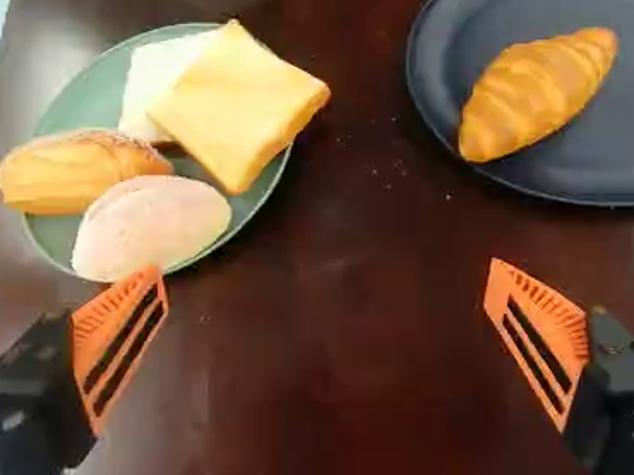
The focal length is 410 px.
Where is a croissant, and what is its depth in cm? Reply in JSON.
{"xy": [540, 96], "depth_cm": 26.7}
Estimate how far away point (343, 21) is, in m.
0.39
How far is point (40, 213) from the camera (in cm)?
32.8
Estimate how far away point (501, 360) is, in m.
0.25
